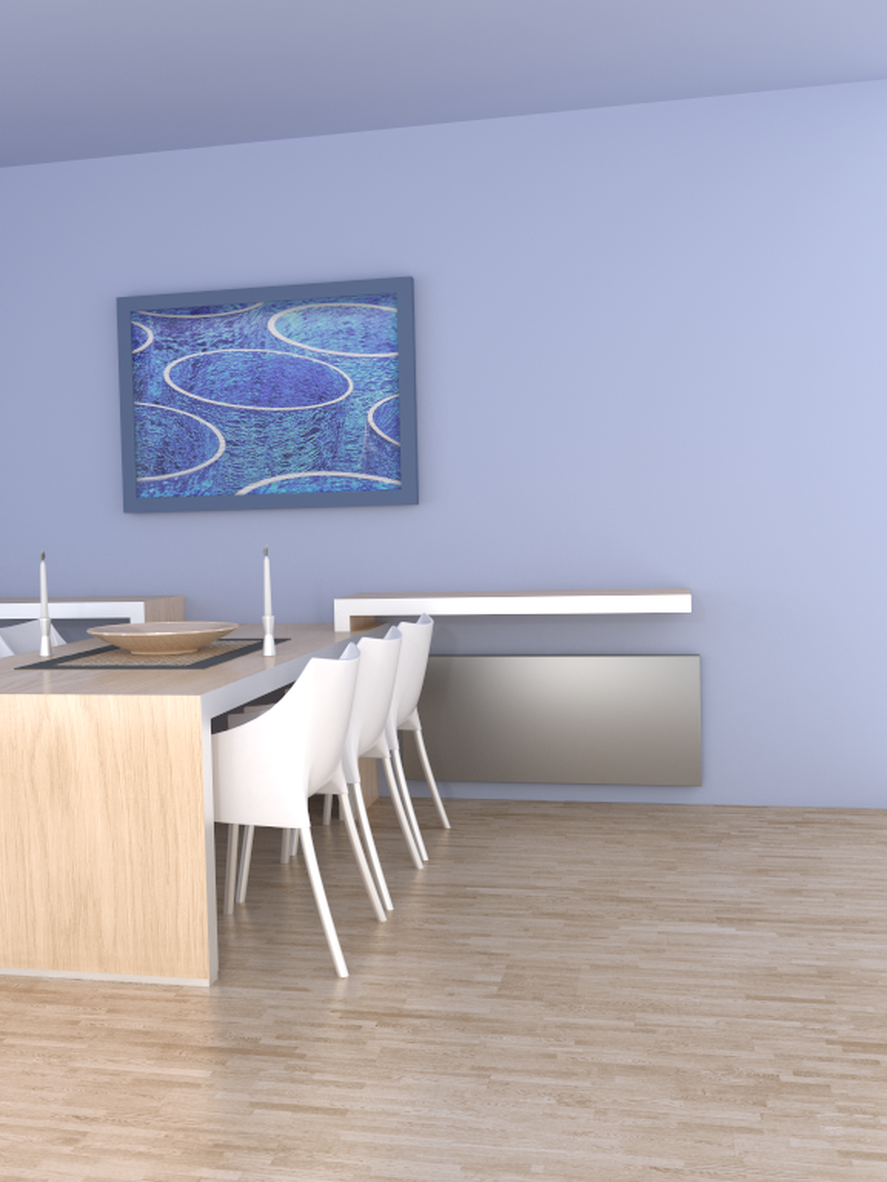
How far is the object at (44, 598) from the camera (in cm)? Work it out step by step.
Endpoints: (44, 554), (44, 657)
Physical span ≈ 33.7 cm
Span in the image = 657 - 554 = 103 px
Focal length ≈ 1370 px
Distance from the camera = focal length · physical span / span in the image = 1370 · 33.7 / 103 = 448.2 cm
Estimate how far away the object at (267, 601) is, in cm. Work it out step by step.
Endpoints: (266, 549), (269, 656)
Physical span ≈ 33.4 cm
Span in the image = √((269 - 266)² + (656 - 549)²) = 107 px
Distance from the camera = focal length · physical span / span in the image = 1370 · 33.4 / 107 = 427.6 cm
